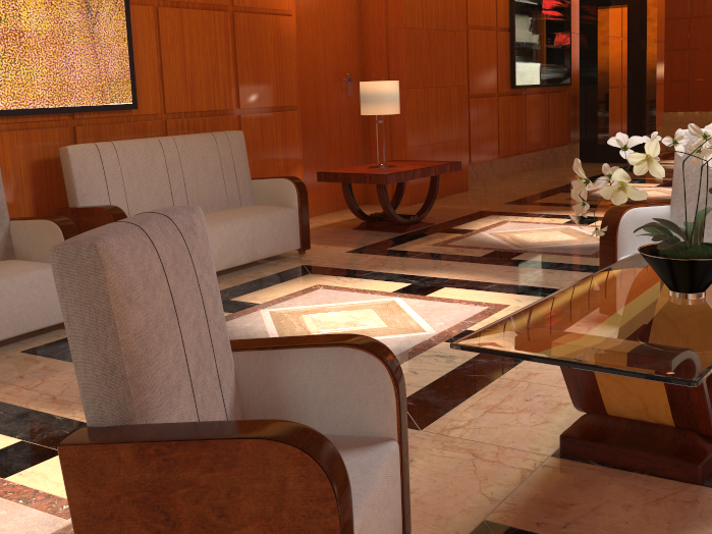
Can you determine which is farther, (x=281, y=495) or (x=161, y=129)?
(x=161, y=129)

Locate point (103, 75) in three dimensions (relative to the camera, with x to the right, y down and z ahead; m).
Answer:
(-1.67, -1.26, 6.02)

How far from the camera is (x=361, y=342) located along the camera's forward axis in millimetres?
2340

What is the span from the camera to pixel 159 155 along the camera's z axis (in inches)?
241

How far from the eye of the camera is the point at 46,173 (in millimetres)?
5789

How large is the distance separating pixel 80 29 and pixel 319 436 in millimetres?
4776

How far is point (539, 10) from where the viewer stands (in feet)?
38.7

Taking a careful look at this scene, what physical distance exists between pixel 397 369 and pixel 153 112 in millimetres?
4602

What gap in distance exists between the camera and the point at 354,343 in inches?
91.6

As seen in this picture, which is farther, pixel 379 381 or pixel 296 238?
pixel 296 238

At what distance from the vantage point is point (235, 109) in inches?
284

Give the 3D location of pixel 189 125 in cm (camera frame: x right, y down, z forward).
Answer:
(-124, -106, 678)

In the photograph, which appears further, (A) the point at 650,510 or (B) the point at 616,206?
(B) the point at 616,206

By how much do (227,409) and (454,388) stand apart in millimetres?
1656

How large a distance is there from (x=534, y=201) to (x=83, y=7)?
5.02m

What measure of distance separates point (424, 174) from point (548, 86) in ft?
17.6

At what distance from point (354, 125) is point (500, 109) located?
2.72 m

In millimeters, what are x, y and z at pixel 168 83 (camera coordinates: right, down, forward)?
(-1355, -1333, 6567)

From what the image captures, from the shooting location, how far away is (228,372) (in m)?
2.28

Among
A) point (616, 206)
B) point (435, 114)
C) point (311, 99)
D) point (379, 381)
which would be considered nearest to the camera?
point (379, 381)

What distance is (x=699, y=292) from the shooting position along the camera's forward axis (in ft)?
9.88

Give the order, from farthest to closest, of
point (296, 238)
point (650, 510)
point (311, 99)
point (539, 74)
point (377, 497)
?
point (539, 74) → point (311, 99) → point (296, 238) → point (650, 510) → point (377, 497)

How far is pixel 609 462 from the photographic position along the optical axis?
115 inches
